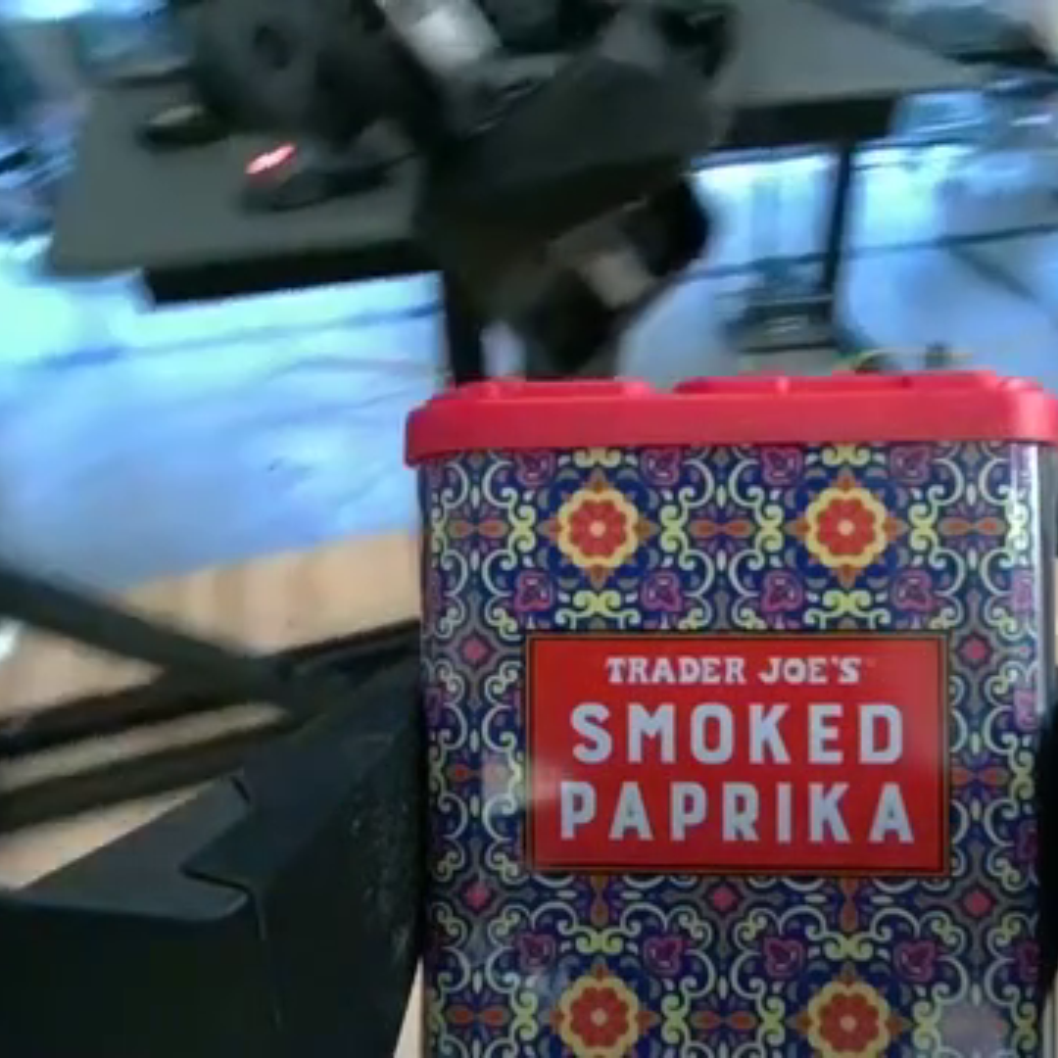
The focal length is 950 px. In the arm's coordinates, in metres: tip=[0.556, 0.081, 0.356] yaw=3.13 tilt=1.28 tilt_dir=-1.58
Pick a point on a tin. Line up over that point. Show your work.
Tin: at (736, 706)
Going straight down, the gripper lands at: (727, 696)
Gap right in the image ≈ -0.003 m
Gap up in the image ≈ -0.019 m
Image right, in the arm's axes = (cos(yaw), sin(yaw)) = (cos(3.13), sin(3.13)) = (-1.000, 0.012)
Image up, in the arm's axes = (-sin(yaw), cos(yaw)) = (-0.012, -1.000)
Move = gap right · image right + gap up · image up = -0.003 · (-1.000, 0.012) + (-0.019) · (-0.012, -1.000) = (0.003, 0.019) m
Target = tip + move = (0.556, 0.081) + (0.003, 0.019) = (0.559, 0.100) m
Length of the move = √(0.003² + 0.019²) = 0.019 m
Lined up before moving (within 0.02 m)? 0.019 < 0.02, so yes
